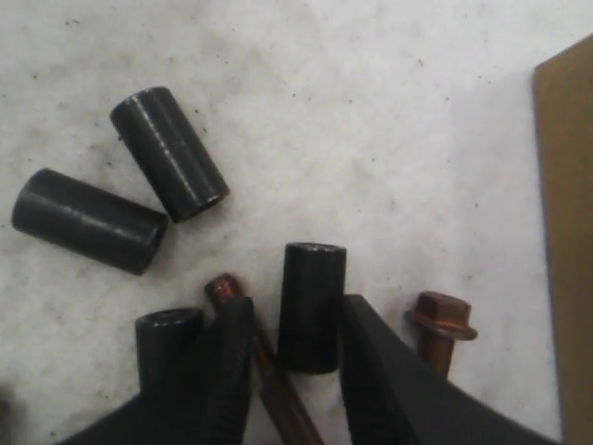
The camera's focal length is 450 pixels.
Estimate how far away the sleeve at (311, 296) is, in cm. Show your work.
Physical size: about 3.4 cm
Endpoints: (305, 372), (316, 244)
Apparent size = sqrt((316 - 305)^2 + (372 - 244)^2) = 128 px
Depth = focal length * physical size / apparent size = 450 * 3.4 / 128 = 12.0 cm
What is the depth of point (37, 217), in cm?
11.3
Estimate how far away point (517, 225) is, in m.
0.147
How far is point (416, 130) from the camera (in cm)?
14.3
